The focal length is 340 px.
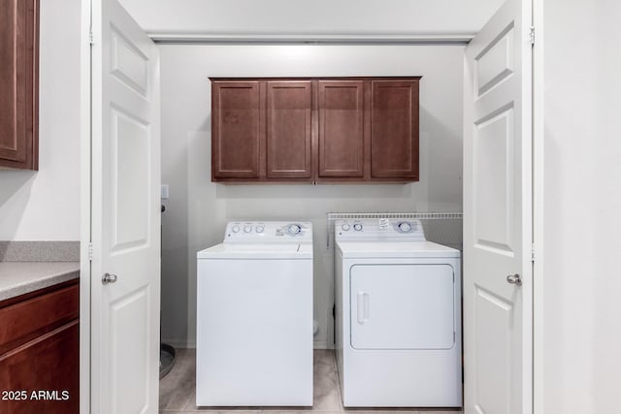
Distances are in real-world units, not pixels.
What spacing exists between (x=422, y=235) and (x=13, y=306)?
2.35 m

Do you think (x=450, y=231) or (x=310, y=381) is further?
(x=450, y=231)

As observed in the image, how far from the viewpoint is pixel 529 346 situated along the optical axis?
1.17m

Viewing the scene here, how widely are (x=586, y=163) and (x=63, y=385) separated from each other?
2.34m

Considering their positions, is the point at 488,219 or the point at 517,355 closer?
the point at 517,355

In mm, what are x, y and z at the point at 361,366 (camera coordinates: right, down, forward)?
(287, 897, 1905)

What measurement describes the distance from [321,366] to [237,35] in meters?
2.22

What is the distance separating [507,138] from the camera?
129cm

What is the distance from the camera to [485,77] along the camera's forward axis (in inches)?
57.6

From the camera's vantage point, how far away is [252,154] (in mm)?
2496

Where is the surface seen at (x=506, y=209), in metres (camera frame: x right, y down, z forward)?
(0.75, 0.01, 1.30)

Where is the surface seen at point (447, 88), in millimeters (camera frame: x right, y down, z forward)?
(1150, -991, 2830)

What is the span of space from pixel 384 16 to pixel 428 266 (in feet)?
4.28

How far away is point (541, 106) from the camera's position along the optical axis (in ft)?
3.72

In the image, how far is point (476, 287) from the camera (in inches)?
62.2

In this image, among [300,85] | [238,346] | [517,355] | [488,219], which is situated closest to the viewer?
[517,355]

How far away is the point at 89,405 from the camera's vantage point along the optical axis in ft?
3.81

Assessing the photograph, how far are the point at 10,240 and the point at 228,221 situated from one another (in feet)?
4.62

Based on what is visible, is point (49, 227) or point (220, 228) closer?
point (49, 227)

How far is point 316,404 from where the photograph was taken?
1986 millimetres

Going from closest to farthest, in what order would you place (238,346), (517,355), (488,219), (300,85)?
(517,355)
(488,219)
(238,346)
(300,85)

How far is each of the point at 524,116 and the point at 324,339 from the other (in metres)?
2.28

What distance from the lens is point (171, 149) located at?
281 centimetres
